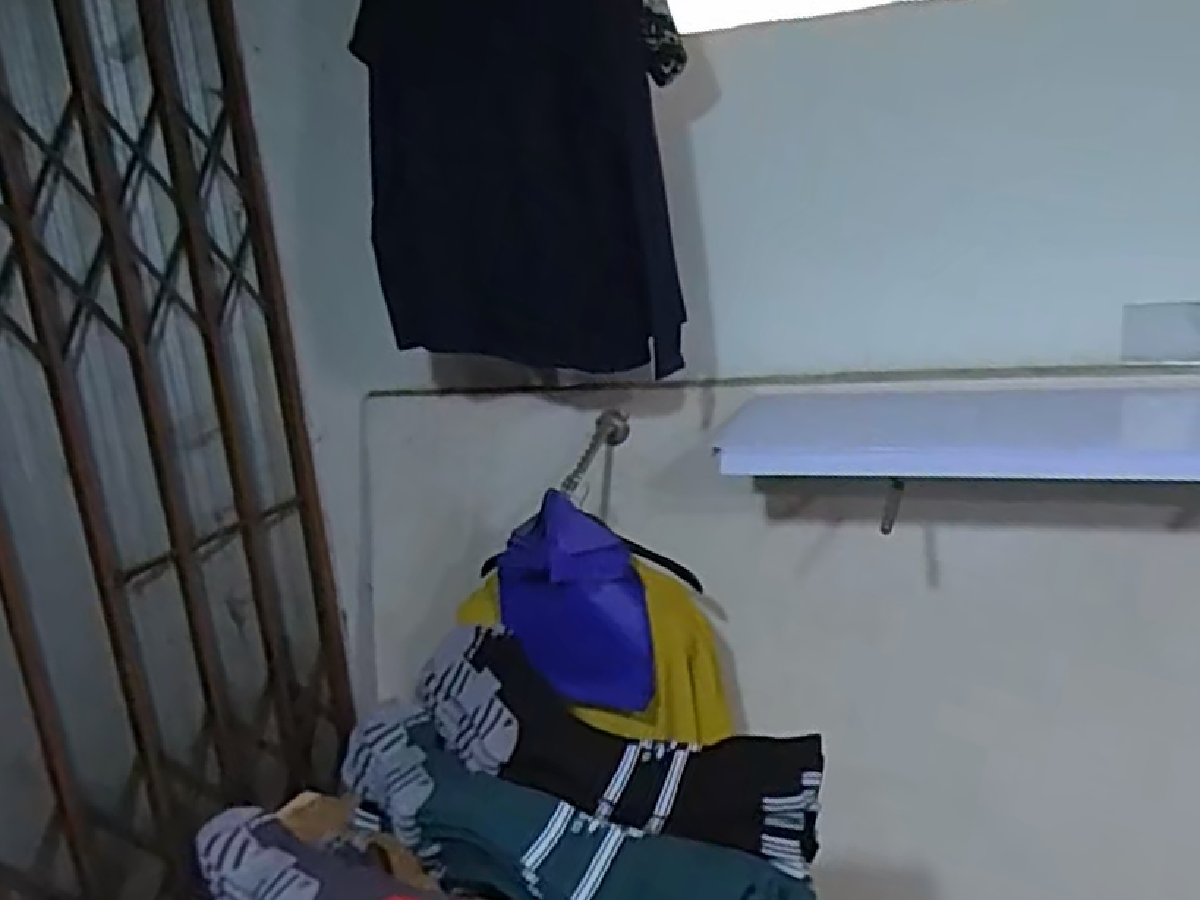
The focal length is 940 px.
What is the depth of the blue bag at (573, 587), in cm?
146.7
